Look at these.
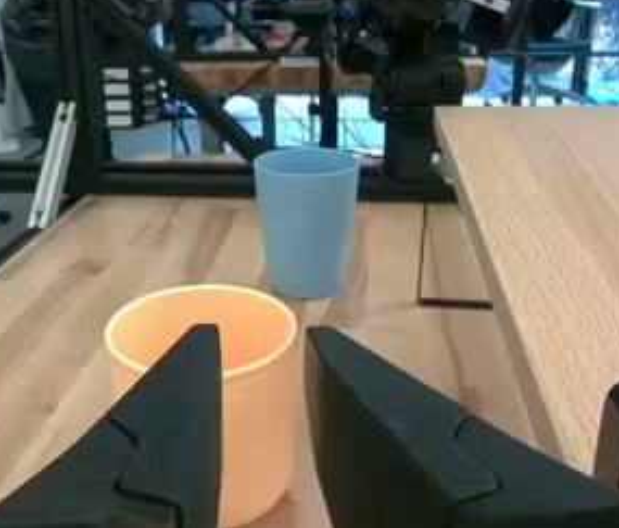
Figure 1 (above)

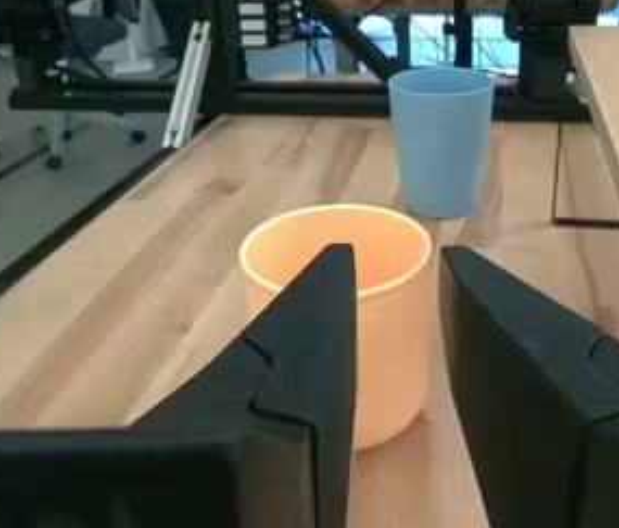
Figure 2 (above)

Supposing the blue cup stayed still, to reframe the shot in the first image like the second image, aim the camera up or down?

down

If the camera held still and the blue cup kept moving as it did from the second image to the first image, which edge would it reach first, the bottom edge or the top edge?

the bottom edge

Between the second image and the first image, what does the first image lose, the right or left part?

left

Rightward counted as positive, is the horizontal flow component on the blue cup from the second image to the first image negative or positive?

negative

